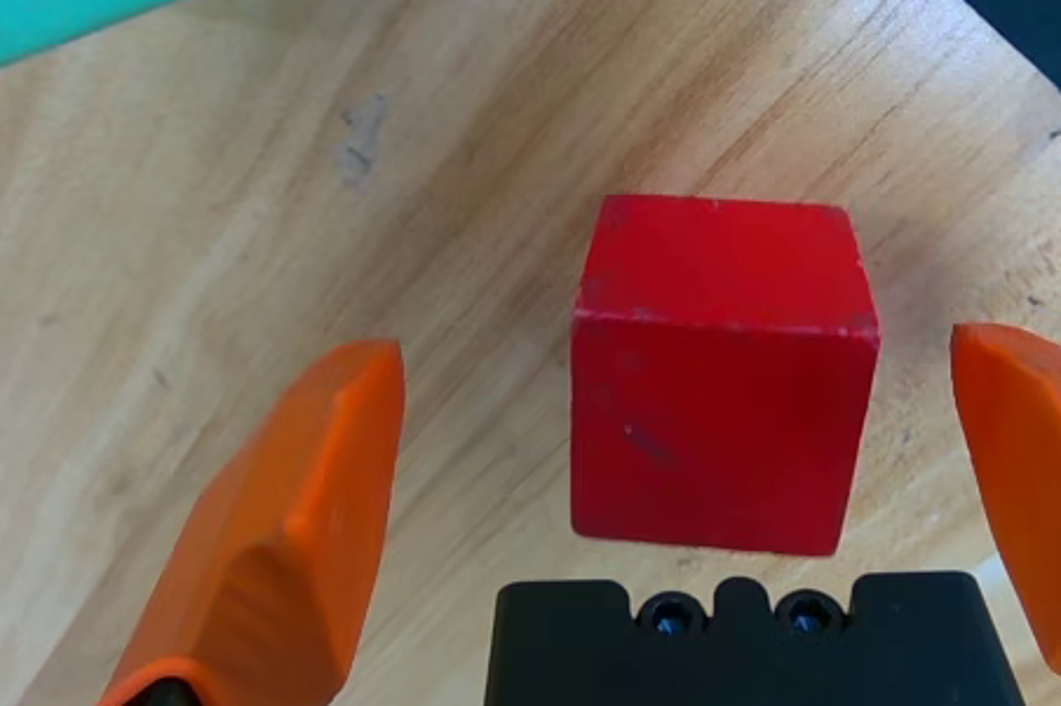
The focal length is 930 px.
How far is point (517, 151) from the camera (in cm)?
15.2
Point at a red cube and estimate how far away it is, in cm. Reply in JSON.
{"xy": [724, 369], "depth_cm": 12.1}
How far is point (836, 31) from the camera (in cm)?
13.7
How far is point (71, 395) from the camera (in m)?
0.190
